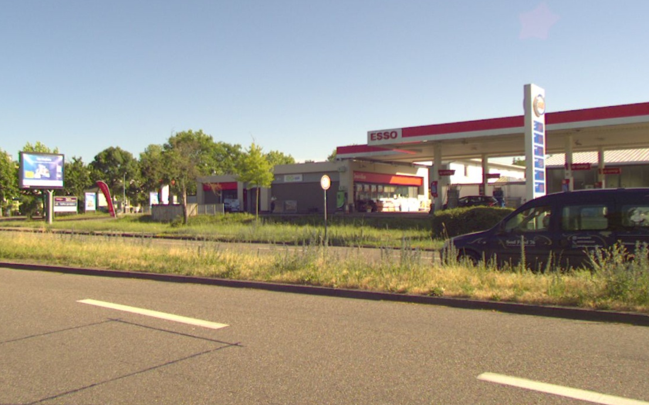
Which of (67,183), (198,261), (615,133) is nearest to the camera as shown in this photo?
(198,261)

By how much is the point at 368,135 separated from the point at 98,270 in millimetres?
29396

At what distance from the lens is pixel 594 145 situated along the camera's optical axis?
4237 centimetres

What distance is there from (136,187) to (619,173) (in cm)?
4680

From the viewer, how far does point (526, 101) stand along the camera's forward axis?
2530cm

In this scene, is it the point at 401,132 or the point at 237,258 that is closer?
the point at 237,258

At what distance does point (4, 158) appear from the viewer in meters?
66.1

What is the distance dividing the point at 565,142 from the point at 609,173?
5.10 m

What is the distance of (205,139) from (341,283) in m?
67.4

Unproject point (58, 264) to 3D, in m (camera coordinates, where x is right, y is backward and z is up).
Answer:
(-5.86, -12.31, -1.34)

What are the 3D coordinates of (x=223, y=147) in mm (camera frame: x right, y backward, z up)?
(-13361, -75864, 7059)

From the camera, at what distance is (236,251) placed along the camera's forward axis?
12.5 m

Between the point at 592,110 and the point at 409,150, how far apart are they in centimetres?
1247

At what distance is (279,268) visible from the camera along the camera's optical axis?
10.6 m

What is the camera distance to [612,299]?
7760 millimetres

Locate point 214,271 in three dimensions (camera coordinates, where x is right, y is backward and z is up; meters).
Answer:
(-2.02, -10.57, -1.23)

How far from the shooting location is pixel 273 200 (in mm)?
50876

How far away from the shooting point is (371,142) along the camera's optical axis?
129 feet

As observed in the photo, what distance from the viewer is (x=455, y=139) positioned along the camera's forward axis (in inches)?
1420

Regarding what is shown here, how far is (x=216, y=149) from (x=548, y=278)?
6691cm

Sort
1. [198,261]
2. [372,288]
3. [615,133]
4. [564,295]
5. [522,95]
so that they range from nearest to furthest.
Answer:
1. [564,295]
2. [372,288]
3. [198,261]
4. [522,95]
5. [615,133]

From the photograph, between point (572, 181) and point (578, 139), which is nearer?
point (572, 181)

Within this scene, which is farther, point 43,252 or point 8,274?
point 43,252
